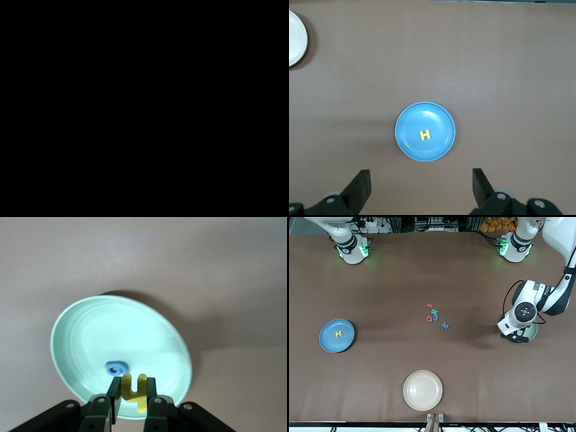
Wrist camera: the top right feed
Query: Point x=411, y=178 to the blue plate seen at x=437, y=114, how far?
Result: 24.0 cm
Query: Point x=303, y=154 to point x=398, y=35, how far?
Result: 52.4 cm
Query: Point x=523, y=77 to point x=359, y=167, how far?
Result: 64.2 cm
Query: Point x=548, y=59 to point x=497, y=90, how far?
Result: 20.6 cm
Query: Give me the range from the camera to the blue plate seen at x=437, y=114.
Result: 58.1 cm
